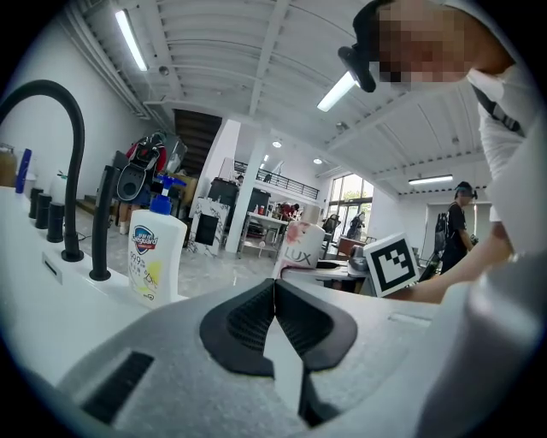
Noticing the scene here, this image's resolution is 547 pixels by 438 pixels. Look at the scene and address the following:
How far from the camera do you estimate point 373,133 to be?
1.985m

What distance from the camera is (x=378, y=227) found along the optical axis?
4.228 metres

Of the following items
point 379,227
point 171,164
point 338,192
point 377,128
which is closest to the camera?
point 377,128

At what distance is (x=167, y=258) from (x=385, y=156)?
3.990m

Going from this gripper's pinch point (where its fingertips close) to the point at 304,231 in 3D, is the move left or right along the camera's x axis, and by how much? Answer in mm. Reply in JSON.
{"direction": "right", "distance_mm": 42}

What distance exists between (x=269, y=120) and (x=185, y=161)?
9.554ft

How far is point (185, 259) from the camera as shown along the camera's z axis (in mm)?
1471

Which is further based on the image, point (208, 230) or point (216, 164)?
point (216, 164)

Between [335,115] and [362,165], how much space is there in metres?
1.952

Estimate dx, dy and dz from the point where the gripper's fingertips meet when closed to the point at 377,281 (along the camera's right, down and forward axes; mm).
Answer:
(134, 36, 27)

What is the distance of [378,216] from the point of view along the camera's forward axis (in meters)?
4.288

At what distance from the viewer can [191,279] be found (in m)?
1.141

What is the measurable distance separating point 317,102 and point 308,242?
2.682 meters

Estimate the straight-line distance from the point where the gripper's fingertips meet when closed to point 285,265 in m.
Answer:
0.100

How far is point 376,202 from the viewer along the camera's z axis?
442.3cm

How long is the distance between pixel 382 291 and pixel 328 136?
3.326 metres

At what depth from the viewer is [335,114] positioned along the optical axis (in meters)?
1.902

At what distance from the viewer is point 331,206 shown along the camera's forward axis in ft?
19.965

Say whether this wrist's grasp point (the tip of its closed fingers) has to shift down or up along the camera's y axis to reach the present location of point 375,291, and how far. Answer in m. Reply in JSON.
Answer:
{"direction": "down", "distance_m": 0.048}

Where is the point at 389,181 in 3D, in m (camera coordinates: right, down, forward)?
(3.850, -1.160, 3.372)

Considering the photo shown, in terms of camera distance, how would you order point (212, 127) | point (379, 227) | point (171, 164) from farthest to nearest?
point (379, 227) → point (212, 127) → point (171, 164)

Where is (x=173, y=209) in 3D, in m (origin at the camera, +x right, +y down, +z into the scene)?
(-1.922, -0.144, 2.135)

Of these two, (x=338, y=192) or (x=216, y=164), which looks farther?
(x=338, y=192)

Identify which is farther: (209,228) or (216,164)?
(216,164)

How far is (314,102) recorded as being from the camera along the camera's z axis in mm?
1790

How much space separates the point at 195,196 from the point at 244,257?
5.049ft

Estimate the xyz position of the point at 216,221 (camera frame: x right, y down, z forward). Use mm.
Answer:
(-849, 80, 1838)
